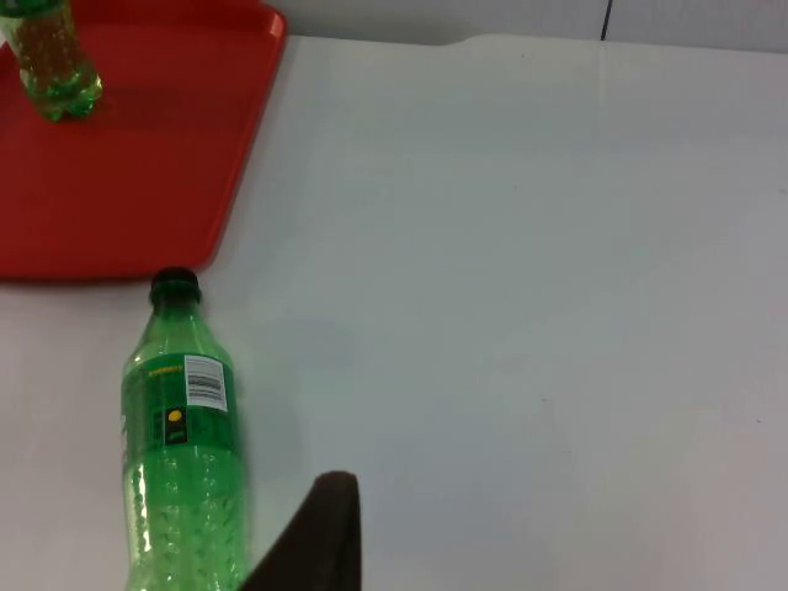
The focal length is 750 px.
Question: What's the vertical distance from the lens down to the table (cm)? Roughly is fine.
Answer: It's 39 centimetres up.

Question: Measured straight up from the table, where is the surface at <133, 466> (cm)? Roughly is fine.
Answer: Its height is 5 centimetres.

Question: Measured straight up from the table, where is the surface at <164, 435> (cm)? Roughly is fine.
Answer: It's 6 centimetres up.

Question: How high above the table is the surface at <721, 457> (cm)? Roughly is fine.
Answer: It's 0 centimetres up.

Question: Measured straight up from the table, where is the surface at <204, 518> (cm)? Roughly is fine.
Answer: It's 4 centimetres up.

